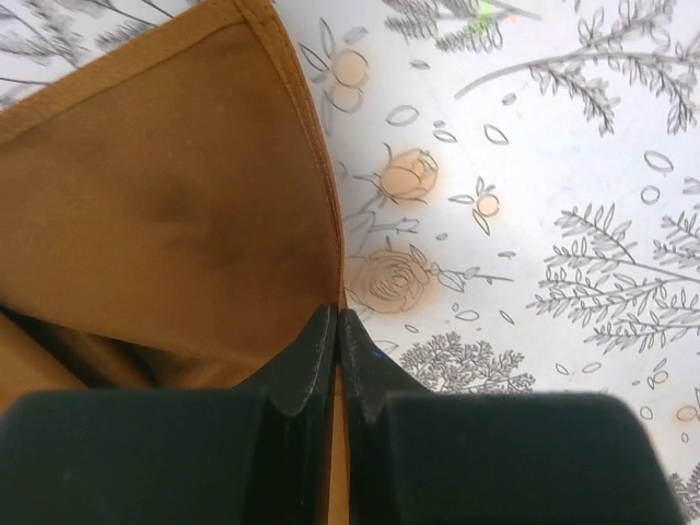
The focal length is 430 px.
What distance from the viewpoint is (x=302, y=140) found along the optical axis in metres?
0.138

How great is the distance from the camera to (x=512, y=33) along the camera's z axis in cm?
12.5

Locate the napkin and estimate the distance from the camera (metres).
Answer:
(165,197), 0.144 metres

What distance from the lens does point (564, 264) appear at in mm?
156

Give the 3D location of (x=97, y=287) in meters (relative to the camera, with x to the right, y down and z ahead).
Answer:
(-0.087, 0.007, 0.152)

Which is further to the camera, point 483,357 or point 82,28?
point 483,357

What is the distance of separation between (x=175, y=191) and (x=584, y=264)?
0.147 meters

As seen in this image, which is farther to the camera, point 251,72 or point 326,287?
point 326,287

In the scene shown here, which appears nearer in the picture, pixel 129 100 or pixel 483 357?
pixel 129 100

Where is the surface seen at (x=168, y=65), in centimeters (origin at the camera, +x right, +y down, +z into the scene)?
(-5.3, -6.1, 12.9)

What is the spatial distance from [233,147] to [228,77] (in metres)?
0.021

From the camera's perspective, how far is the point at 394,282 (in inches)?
6.30

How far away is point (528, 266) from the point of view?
156mm

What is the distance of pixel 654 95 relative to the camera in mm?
132

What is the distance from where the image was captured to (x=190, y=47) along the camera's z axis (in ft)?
0.418

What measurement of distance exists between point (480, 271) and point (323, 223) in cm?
6.1

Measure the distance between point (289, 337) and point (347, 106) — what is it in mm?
85

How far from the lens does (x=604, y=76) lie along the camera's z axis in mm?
130
